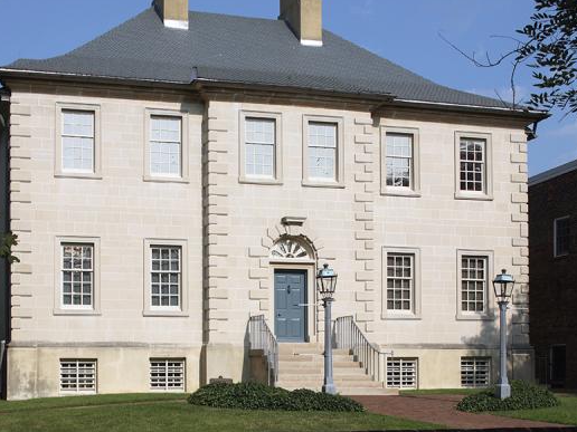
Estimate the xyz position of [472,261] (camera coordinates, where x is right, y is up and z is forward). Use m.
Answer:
(5.46, -1.36, 33.58)

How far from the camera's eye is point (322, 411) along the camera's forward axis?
22.2 meters

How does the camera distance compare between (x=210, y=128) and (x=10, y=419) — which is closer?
(x=10, y=419)

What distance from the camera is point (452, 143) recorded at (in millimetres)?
33509

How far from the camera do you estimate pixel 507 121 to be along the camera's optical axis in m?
34.1

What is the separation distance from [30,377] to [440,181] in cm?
1307

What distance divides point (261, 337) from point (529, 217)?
16859mm

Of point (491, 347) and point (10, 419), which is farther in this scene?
point (491, 347)

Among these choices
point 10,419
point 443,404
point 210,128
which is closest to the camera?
point 10,419

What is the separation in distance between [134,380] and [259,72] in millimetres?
9217

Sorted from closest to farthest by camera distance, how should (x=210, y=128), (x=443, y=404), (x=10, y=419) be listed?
(x=10, y=419) < (x=443, y=404) < (x=210, y=128)

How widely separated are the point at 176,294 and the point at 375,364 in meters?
5.68

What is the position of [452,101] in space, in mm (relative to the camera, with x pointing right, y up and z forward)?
(4848, 3413, 33399)

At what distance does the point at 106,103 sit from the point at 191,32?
5107 mm

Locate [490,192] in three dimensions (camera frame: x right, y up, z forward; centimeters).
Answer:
(602, 70, 3373)

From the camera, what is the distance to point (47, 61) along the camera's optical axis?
29996 millimetres

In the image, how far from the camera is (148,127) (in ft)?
100

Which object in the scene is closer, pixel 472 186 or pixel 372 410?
pixel 372 410

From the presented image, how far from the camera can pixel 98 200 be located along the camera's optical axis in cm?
2983

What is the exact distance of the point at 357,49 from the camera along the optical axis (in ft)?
118

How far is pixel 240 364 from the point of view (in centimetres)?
3001

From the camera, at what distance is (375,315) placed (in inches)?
1256

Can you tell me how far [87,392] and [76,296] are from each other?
2.53m
